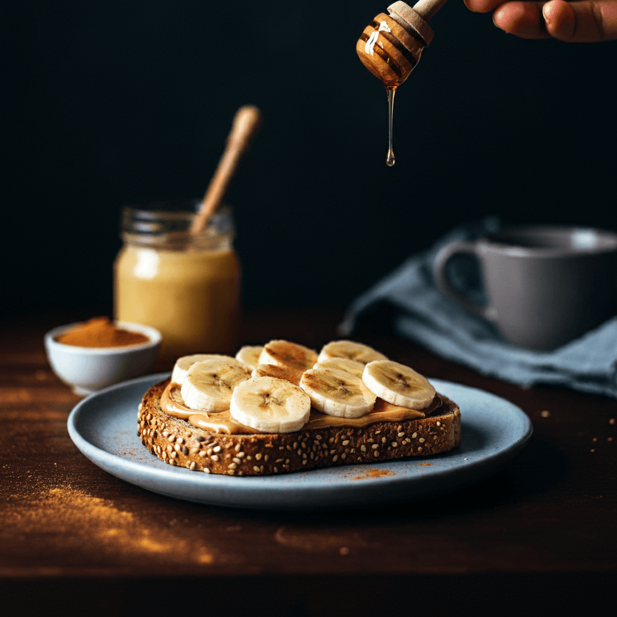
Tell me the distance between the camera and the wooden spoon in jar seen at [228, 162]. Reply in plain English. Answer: In camera coordinates, the wooden spoon in jar seen at [228, 162] has a depth of 70.6 cm.
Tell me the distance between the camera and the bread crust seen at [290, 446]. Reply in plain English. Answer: In camera coordinates, the bread crust seen at [290, 446] has a depth of 49.7 cm.
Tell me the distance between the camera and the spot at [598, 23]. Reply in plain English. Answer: In camera coordinates, the spot at [598, 23] has a depth of 59.8 cm.
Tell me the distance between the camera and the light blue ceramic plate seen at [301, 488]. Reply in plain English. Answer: In camera coordinates, the light blue ceramic plate seen at [301, 488] has a depth of 46.3 cm.
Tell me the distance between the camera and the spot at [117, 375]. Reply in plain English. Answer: In camera coordinates, the spot at [117, 375] has a depth of 63.2 cm.
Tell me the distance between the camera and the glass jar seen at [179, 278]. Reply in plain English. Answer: In camera coordinates, the glass jar seen at [179, 278] has a depth of 68.3 cm.
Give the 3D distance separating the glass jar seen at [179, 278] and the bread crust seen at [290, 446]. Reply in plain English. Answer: distance from the glass jar seen at [179, 278] to the bread crust seen at [290, 446] is roughly 21.2 cm
